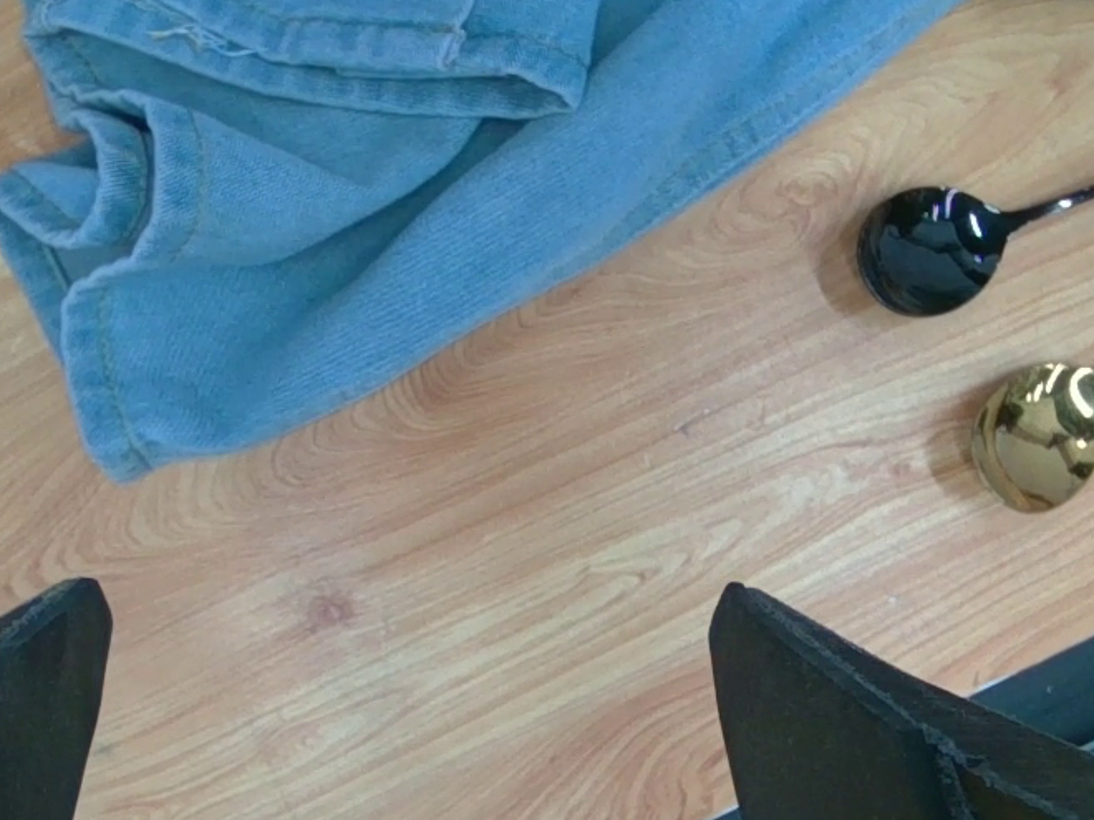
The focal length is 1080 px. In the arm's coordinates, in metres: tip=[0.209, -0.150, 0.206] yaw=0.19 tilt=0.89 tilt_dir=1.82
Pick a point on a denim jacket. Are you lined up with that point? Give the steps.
Denim jacket: at (410, 75)
Where the gripper would land, going straight down: (458, 542)
Offset right in the picture: about -0.014 m
Offset up in the picture: about 0.134 m
Picture right, in the arm's axes = (cos(yaw), sin(yaw)) = (cos(0.19), sin(0.19)) = (0.982, 0.189)
Picture up, in the arm's axes = (-sin(yaw), cos(yaw)) = (-0.189, 0.982)
Move = offset right * picture right + offset up * picture up = -0.014 * (0.982, 0.189) + 0.134 * (-0.189, 0.982) = (-0.039, 0.129) m
Goal = tip + move = (0.209, -0.150) + (-0.039, 0.129) = (0.170, -0.021) m
Length of the move = sqrt((-0.039)^2 + 0.129^2) = 0.135 m
Lined up (within 0.02 m)? 0.135 >= 0.02, so no
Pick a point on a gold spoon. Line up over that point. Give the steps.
Gold spoon: at (1043, 414)
Where the gripper would land, going straight down: (458, 542)
Offset right in the picture: about 0.171 m
Offset up in the picture: about 0.040 m
Picture right, in the arm's axes = (cos(yaw), sin(yaw)) = (cos(0.19), sin(0.19)) = (0.982, 0.189)
Picture up, in the arm's axes = (-sin(yaw), cos(yaw)) = (-0.189, 0.982)
Move = offset right * picture right + offset up * picture up = 0.171 * (0.982, 0.189) + 0.040 * (-0.189, 0.982) = (0.160, 0.072) m
Goal = tip + move = (0.209, -0.150) + (0.160, 0.072) = (0.369, -0.078) m
Length of the move = sqrt(0.160^2 + 0.072^2) = 0.175 m
Already lined up (within 0.02 m)? 0.175 >= 0.02, so no
